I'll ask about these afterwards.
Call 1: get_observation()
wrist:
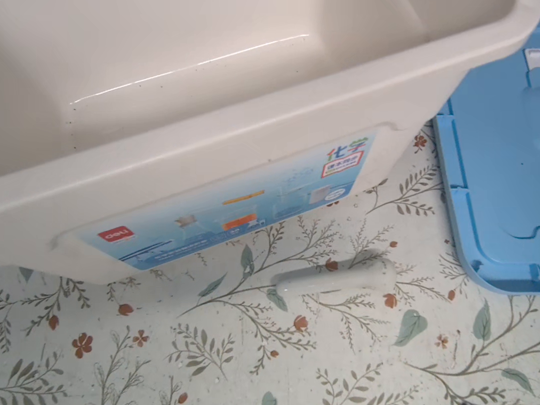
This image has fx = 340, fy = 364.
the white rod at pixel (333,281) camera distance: 26.2 cm.
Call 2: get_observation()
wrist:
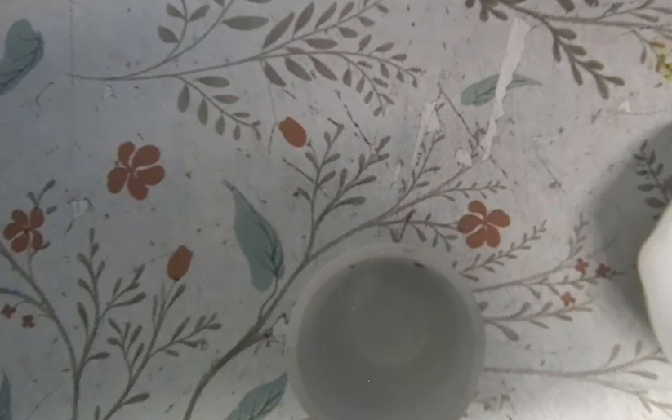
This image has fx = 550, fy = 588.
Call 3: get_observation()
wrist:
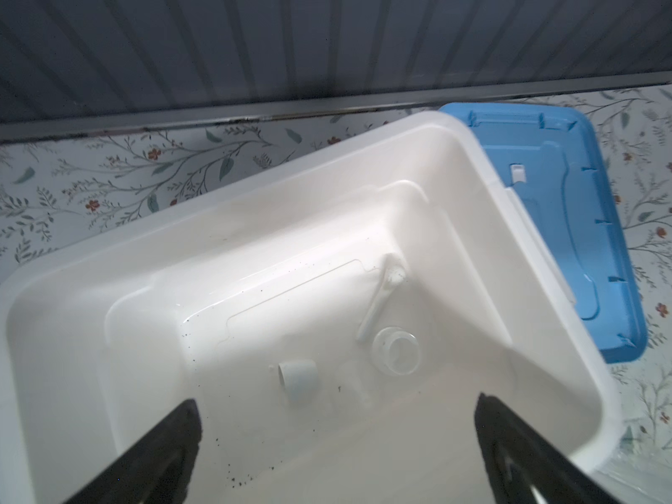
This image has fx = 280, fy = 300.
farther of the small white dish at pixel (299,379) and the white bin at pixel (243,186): The small white dish.
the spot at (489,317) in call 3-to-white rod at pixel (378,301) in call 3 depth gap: 10.0 cm.
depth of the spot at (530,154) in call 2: 15.8 cm.
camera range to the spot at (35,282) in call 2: 17.7 cm.
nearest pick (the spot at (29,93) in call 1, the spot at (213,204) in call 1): The spot at (213,204) in call 1.
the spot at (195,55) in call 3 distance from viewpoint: 34.3 cm.
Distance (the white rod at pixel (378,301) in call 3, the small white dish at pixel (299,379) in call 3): 12.3 cm.
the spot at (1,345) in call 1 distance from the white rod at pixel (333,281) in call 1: 26.8 cm.
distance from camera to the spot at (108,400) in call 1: 25.3 cm.
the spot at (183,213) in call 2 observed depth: 17.1 cm.
